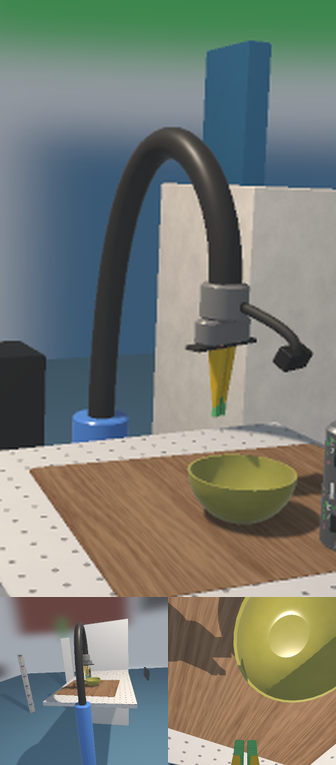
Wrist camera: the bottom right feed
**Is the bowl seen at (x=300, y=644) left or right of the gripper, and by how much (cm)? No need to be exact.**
right: 7

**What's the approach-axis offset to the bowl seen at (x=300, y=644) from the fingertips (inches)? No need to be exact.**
4

